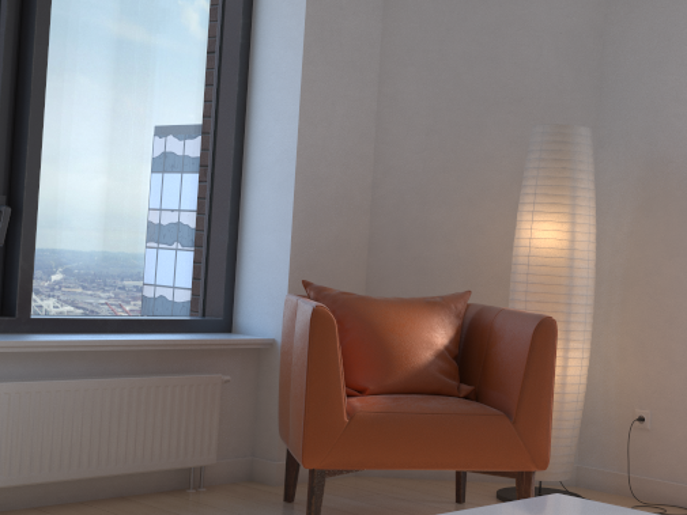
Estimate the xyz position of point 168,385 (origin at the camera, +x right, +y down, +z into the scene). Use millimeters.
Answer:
(-661, 485, 4671)

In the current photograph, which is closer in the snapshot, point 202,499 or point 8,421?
point 8,421

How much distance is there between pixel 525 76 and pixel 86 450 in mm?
2447

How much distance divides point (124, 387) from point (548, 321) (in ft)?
5.20

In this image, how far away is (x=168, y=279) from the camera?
5.17 meters

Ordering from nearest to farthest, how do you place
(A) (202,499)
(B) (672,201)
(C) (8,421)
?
1. (C) (8,421)
2. (A) (202,499)
3. (B) (672,201)

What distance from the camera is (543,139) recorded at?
4858 millimetres

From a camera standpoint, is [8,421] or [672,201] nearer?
[8,421]

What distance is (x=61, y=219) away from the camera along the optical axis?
4815mm

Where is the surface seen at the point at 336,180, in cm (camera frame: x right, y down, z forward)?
(-3, -33, 518)

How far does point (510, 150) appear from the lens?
5.31 m

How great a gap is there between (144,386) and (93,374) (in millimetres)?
191

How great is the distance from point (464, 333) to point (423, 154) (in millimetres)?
966

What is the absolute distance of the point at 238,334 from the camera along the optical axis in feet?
16.9

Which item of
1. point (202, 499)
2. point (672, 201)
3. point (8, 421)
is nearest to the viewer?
point (8, 421)

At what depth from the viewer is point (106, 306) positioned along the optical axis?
497cm

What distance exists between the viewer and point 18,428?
4.25 meters

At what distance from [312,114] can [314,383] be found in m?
1.50

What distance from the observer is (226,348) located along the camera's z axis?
16.4 ft

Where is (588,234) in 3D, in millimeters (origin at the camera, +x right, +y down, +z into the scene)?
(993, -94, 4828)

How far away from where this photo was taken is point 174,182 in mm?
5173

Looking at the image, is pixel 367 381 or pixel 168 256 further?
pixel 168 256

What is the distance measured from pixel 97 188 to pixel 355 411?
1.57 metres
